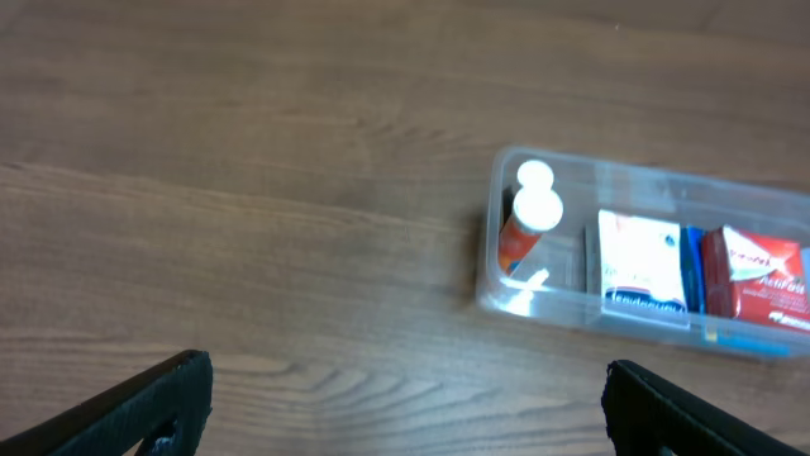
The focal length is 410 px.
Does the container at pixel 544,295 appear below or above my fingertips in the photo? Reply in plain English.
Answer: In the photo, the container at pixel 544,295 is above the fingertips.
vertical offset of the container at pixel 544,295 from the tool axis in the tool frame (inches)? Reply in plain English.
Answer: In the gripper's own frame, the vertical correction needed to align with the container at pixel 544,295 is 4.4 inches down.
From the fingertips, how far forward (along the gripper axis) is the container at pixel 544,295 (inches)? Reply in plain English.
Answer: The container at pixel 544,295: 7.4 inches.
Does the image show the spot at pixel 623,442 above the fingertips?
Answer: No.
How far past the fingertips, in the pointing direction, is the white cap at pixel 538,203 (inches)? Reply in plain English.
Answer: Roughly 7.7 inches.
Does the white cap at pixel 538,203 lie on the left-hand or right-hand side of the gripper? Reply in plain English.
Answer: The white cap at pixel 538,203? right.
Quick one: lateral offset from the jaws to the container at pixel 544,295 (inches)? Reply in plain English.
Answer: Roughly 4.2 inches to the right for the container at pixel 544,295.
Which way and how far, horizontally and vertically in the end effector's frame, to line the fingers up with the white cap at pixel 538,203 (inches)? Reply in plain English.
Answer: The sideways and vertical offset from the gripper's axis to the white cap at pixel 538,203 is 3.6 inches to the right and 1.5 inches down.
